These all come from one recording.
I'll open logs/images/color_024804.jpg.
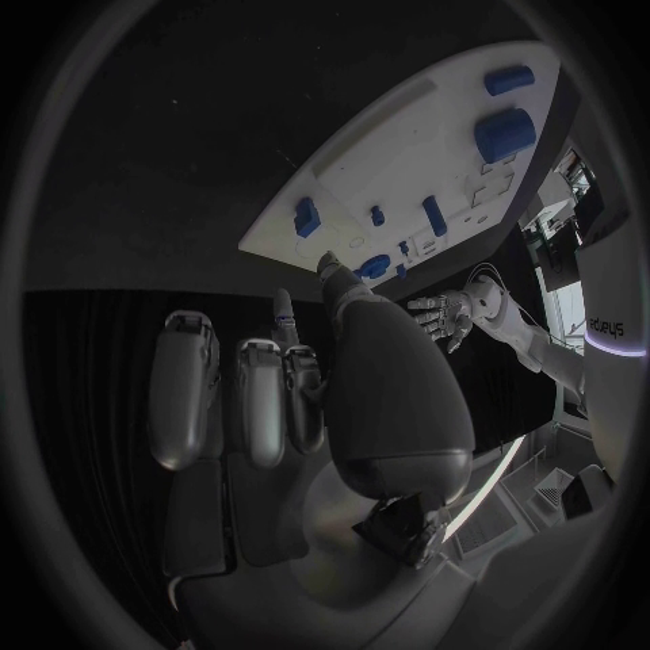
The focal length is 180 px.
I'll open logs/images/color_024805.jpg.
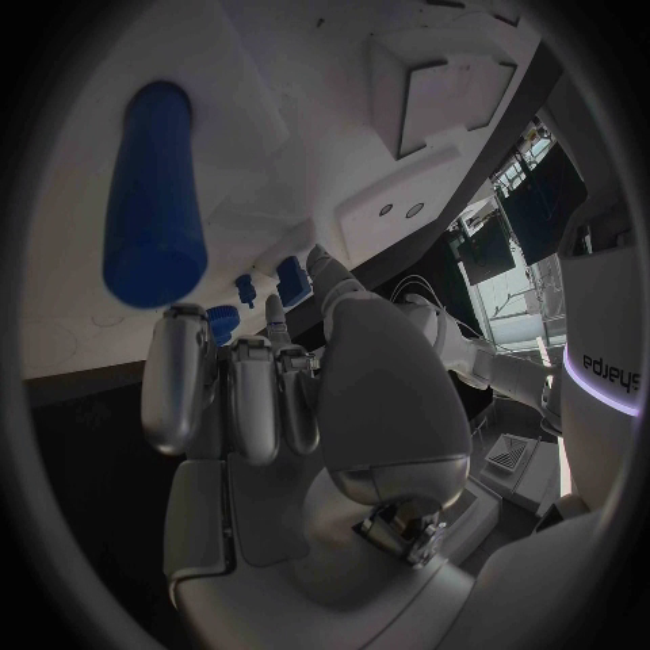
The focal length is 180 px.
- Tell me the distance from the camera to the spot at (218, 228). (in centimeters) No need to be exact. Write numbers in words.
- eight centimetres
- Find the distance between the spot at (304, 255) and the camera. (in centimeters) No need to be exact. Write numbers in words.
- fourteen centimetres
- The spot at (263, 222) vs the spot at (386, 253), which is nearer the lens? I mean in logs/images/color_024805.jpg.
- the spot at (263, 222)
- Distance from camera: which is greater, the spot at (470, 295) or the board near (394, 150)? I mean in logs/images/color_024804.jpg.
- the spot at (470, 295)
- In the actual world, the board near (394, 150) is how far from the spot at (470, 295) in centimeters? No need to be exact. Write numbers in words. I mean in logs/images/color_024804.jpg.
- forty centimetres
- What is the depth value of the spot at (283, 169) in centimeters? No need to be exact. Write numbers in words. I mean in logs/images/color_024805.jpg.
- seven centimetres
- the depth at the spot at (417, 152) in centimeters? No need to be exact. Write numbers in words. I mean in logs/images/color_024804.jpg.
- twelve centimetres
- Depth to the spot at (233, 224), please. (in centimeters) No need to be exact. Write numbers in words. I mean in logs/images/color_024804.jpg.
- seventeen centimetres
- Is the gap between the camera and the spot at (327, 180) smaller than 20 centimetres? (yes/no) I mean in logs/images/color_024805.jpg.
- yes
